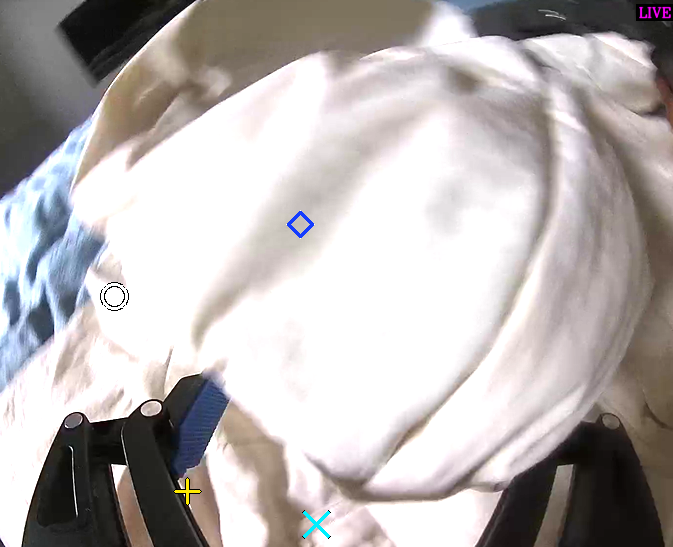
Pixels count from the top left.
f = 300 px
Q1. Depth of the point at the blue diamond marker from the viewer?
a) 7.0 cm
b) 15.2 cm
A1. a)

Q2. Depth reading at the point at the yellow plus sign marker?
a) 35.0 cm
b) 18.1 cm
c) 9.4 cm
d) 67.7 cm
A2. c)

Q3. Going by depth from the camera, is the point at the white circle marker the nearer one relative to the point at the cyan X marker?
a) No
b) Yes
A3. a)

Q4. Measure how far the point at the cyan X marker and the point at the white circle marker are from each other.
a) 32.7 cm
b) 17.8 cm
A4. b)

